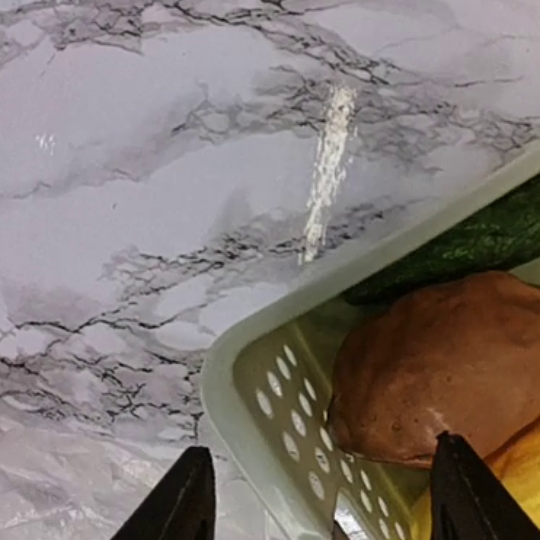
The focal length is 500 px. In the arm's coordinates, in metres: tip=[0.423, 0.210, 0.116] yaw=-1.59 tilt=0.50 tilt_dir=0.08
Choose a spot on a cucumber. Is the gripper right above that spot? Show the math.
Cucumber: at (539, 214)
Spot straight below the gripper: (326, 391)
Offset right in the picture ≈ 0.076 m
Offset up in the picture ≈ 0.054 m
Picture right, in the arm's axes = (cos(yaw), sin(yaw)) = (cos(-1.59), sin(-1.59)) = (-0.019, -1.000)
Picture up, in the arm's axes = (-sin(yaw), cos(yaw)) = (1.000, -0.019)
Move = offset right × picture right + offset up × picture up = 0.076 × (-0.019, -1.000) + 0.054 × (1.000, -0.019) = (0.053, -0.077) m
Target = tip + move = (0.423, 0.210) + (0.053, -0.077) = (0.476, 0.133) m
Length of the move = √(0.053² + (-0.077)²) = 0.093 m
Lined up (within 0.02 m)? 0.093 ≥ 0.02, so no
